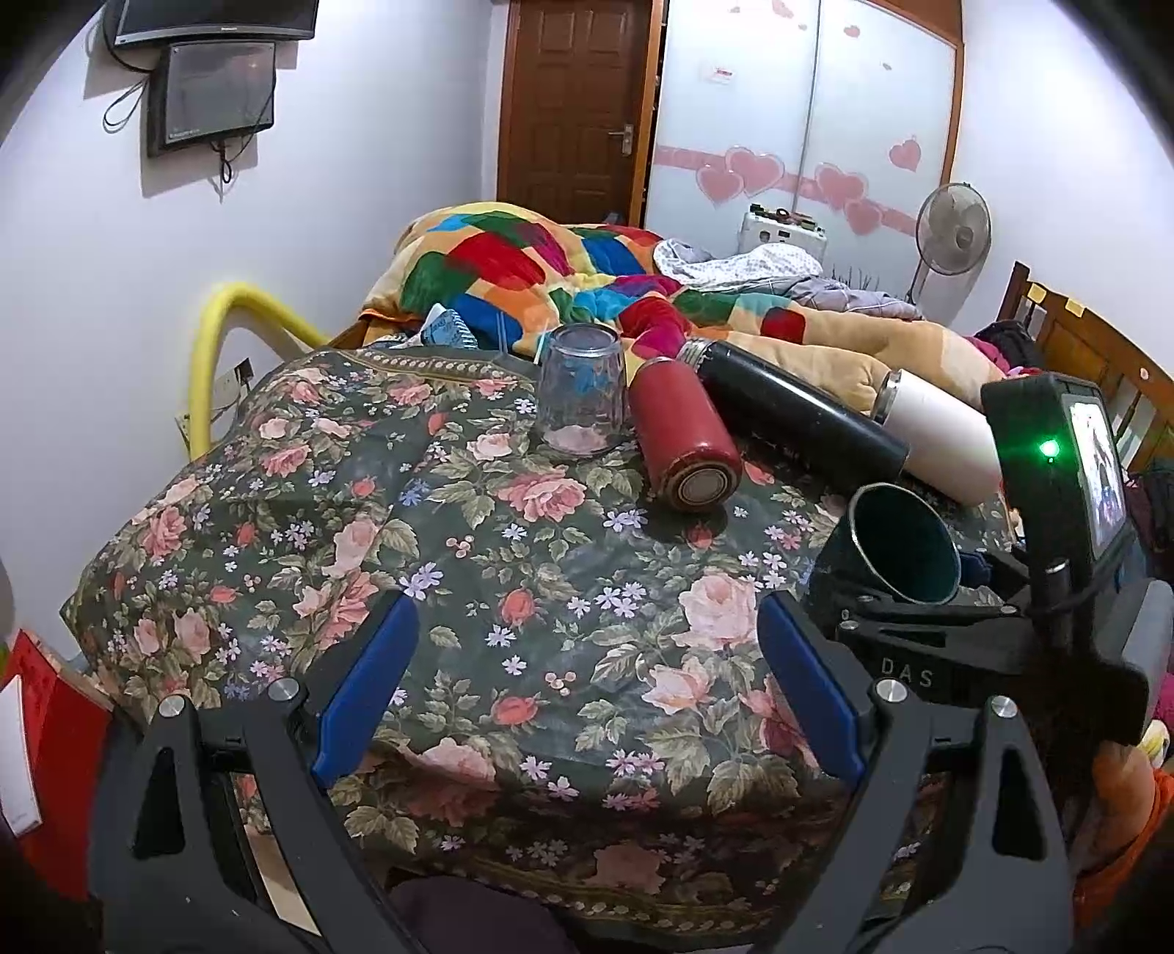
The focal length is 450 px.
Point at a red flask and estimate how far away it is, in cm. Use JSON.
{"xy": [683, 439], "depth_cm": 26.4}
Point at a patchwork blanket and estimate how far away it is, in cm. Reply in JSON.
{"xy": [558, 278], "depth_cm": 77.6}
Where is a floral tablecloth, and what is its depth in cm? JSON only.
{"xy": [470, 558], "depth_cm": 25.8}
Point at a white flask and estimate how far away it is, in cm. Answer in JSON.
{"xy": [943, 439], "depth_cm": 28.4}
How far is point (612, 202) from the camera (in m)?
2.30
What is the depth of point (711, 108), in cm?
145.5
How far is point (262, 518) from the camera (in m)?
0.30
